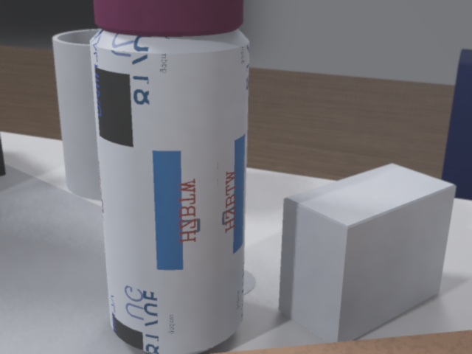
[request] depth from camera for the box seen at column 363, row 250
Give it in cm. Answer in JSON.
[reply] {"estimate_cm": 25.3}
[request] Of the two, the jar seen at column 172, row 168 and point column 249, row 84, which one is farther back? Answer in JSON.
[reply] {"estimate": "point column 249, row 84"}
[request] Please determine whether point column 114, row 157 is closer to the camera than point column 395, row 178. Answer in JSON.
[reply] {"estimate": true}
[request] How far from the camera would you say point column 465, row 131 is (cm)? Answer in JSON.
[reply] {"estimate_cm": 157.6}
